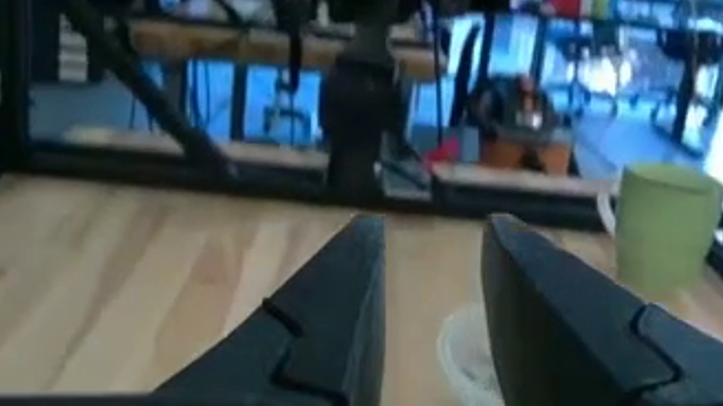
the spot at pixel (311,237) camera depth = 68.5 centimetres.
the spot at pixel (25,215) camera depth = 65.9 centimetres.
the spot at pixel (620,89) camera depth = 453.7 centimetres.
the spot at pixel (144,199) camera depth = 73.1 centimetres.
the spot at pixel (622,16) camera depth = 444.0 centimetres.
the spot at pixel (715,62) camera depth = 454.9 centimetres.
